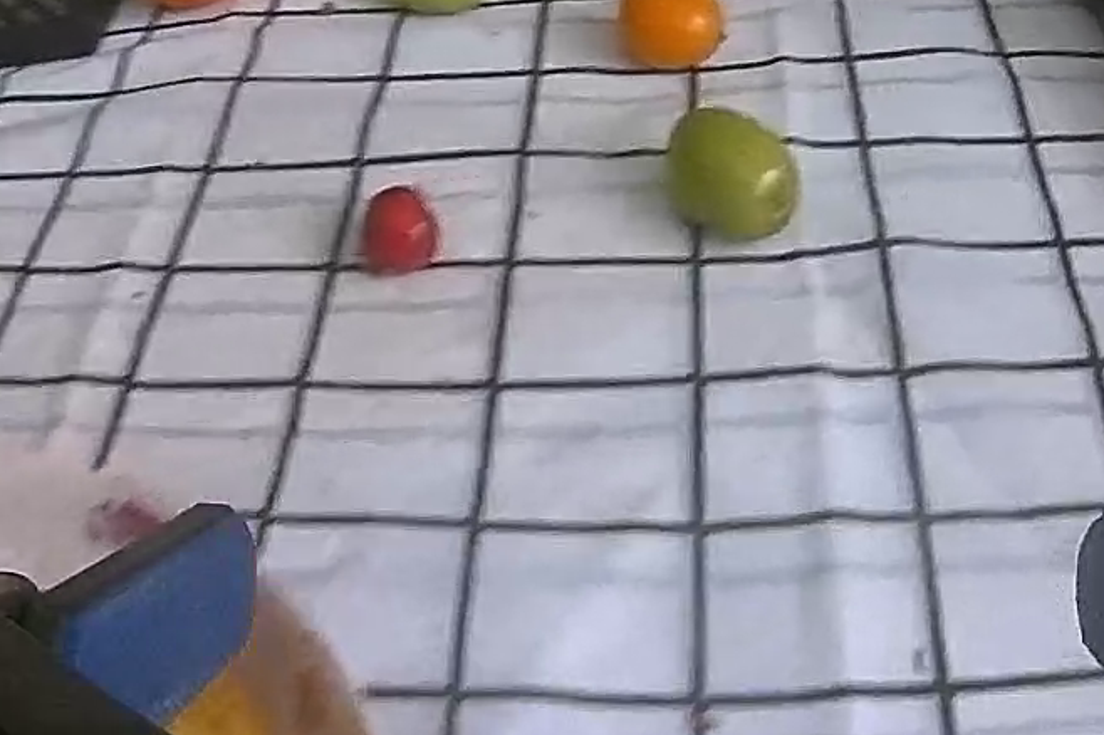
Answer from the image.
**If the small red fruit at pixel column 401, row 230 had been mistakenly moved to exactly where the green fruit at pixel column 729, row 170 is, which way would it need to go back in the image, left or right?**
left

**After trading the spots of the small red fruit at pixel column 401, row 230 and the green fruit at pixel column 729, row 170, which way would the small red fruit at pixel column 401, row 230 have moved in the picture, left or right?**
right

